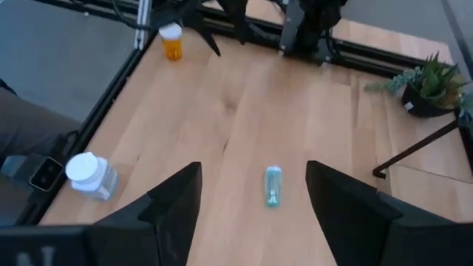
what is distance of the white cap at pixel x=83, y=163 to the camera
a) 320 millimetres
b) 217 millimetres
a) 320 millimetres
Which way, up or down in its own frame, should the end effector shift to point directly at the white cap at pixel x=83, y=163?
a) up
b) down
b) down
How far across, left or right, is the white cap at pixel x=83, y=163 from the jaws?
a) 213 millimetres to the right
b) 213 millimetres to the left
b) 213 millimetres to the left
